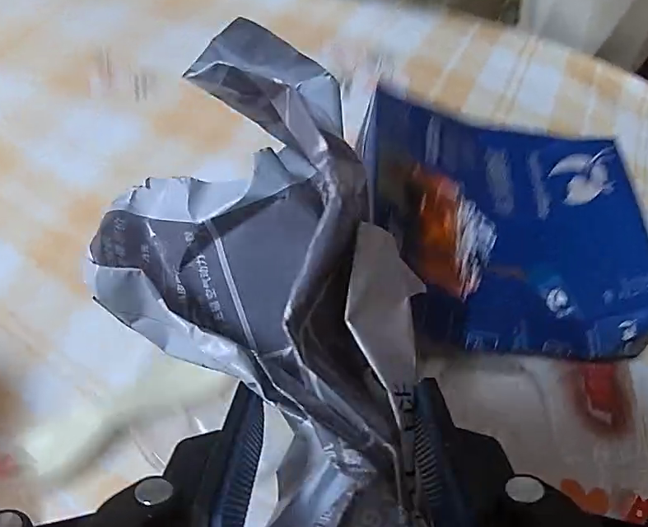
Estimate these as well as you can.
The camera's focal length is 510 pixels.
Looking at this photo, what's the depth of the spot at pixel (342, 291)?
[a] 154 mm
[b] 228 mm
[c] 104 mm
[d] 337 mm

c

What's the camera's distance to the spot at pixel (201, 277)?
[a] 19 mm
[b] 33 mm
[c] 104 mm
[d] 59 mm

c

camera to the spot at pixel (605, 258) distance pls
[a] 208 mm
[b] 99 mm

a

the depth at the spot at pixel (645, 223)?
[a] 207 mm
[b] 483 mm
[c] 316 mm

a

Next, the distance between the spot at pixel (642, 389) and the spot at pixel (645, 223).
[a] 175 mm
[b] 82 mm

b

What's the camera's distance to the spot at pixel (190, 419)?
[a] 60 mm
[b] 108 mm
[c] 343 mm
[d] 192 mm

d

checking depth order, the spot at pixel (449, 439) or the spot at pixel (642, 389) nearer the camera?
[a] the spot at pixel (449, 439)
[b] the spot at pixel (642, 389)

a

